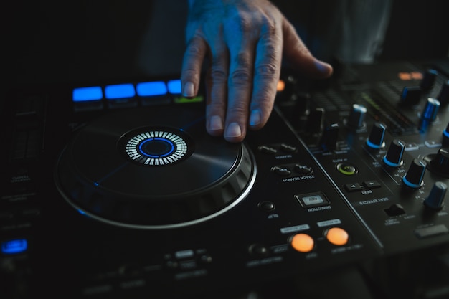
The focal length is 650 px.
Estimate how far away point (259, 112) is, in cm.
70.9
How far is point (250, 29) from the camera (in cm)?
77.8
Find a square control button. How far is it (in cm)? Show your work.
Pixel: (312, 199)
Opposite edges: (296, 199), (330, 201)
Apparent size = √((330 - 296)² + (201 - 199)²) = 34 px
Actual size ≈ 3.2 cm
Depth = focal length × actual size / apparent size = 650 × 3.2 / 34 = 61.2 cm
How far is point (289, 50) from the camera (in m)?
0.814
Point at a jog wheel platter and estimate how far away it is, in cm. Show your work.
Pixel: (153, 170)
Opposite edges: (57, 167), (254, 171)
Apparent size = √((254 - 57)² + (171 - 167)²) = 197 px
Actual size ≈ 18.9 cm
Depth = focal length × actual size / apparent size = 650 × 18.9 / 197 = 62.4 cm
